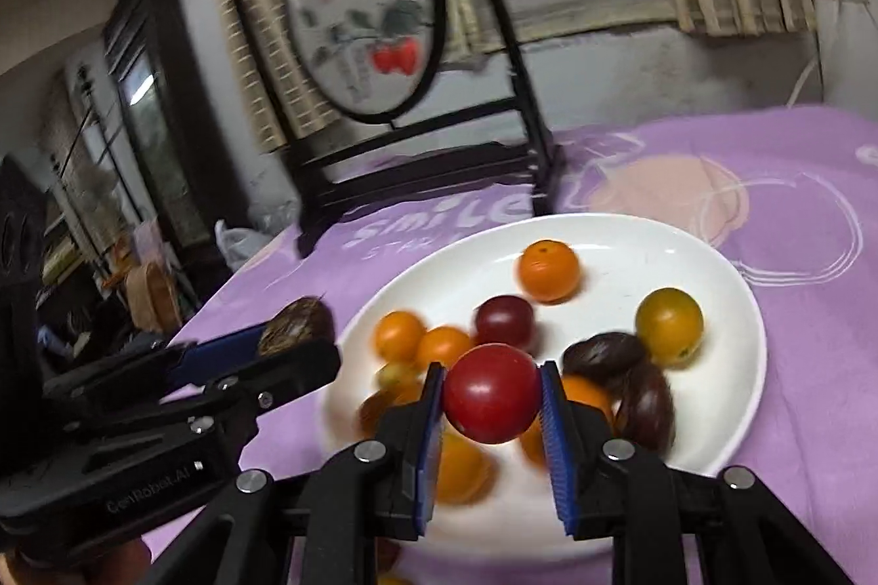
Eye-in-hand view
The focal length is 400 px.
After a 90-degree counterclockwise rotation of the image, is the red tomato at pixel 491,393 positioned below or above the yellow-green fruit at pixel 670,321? Below
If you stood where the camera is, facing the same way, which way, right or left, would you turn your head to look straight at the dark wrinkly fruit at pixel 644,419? Right
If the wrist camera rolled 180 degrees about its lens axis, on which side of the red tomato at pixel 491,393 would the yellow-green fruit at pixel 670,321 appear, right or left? Left
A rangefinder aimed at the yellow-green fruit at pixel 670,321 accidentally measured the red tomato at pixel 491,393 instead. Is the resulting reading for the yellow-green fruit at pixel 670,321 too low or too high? Too low
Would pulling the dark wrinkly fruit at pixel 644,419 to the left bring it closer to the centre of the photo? Yes
